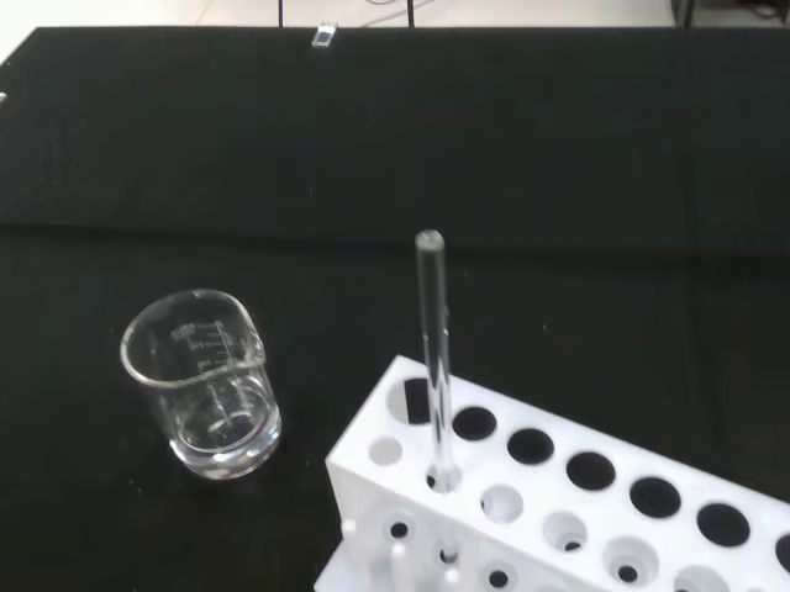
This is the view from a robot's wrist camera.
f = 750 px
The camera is 39.2 centimetres above the table.
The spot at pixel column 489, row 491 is 8.4 centimetres above the table.
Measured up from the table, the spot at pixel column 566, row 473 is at 8.7 centimetres.
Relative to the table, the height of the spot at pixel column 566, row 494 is 8.7 centimetres.
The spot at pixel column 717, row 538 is 8.4 centimetres above the table.
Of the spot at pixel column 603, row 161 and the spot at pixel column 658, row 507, the spot at pixel column 603, row 161 is lower.
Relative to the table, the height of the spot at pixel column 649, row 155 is 0.0 centimetres.
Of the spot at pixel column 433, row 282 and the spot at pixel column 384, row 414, the spot at pixel column 384, row 414 is lower.
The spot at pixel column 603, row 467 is 8.2 centimetres above the table.
